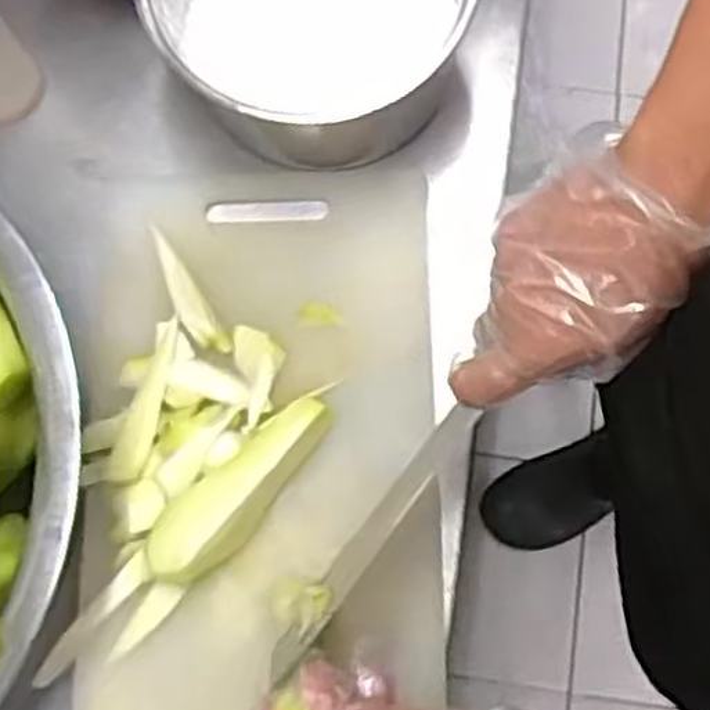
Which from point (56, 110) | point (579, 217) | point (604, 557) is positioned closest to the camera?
point (579, 217)

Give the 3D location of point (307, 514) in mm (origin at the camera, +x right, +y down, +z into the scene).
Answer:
(-28, 94, 591)

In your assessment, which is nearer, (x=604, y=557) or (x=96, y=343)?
(x=96, y=343)

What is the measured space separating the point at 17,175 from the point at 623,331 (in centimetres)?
42.6

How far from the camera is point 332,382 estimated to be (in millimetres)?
592

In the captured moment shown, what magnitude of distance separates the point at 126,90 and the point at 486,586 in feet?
3.241

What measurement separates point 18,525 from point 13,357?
0.101m

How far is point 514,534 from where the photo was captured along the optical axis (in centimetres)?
144.9

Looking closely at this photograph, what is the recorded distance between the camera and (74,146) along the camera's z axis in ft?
2.126

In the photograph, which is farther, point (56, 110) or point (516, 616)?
point (516, 616)

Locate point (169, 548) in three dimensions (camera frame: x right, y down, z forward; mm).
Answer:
(-102, 105, 549)

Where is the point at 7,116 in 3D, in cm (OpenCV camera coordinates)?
(-23.5, -16.2, 64.3)

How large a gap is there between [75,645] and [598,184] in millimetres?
395

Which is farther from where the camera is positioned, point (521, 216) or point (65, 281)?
point (65, 281)

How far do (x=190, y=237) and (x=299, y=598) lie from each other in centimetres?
23.3

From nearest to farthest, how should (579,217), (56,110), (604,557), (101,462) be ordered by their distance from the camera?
(579,217) < (101,462) < (56,110) < (604,557)

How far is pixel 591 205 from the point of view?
417 mm

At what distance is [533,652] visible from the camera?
1406 mm

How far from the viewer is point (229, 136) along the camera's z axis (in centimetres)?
64.1

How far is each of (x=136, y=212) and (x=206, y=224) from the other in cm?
4.8

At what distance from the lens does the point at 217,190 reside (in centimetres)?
62.7

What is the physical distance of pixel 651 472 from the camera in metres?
0.513

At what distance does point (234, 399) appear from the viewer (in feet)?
1.934
